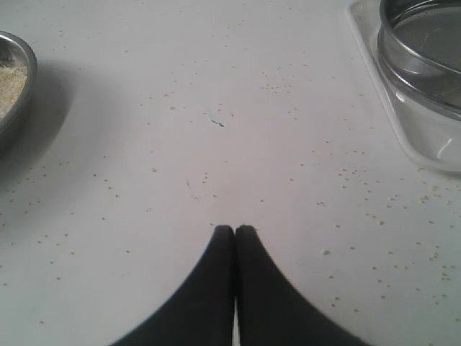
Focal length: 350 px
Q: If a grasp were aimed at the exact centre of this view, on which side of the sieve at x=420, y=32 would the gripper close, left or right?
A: left
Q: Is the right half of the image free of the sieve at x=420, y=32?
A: no
